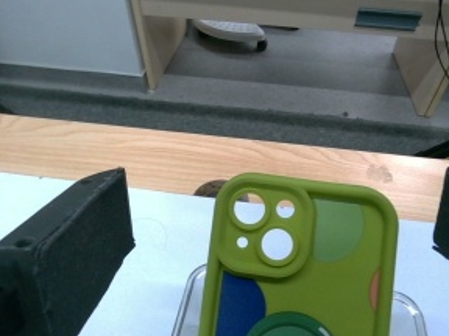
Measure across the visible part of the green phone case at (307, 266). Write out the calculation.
True span ≈ 7.5 cm
Opposite edges: (209, 257), (393, 274)
Span in the image = √((393 − 209)² + (274 − 257)²) = 185 px
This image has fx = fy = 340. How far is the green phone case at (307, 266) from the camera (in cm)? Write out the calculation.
Distance from the camera = focal length × true span / span in the image = 340 × 7.5 / 185 = 13.8 cm
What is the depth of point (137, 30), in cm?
129.7
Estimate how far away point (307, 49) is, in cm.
182.8
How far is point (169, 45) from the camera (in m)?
1.612
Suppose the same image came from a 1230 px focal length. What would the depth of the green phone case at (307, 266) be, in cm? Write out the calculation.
Distance from the camera = focal length × true span / span in the image = 1230 × 7.5 / 185 = 49.9 cm
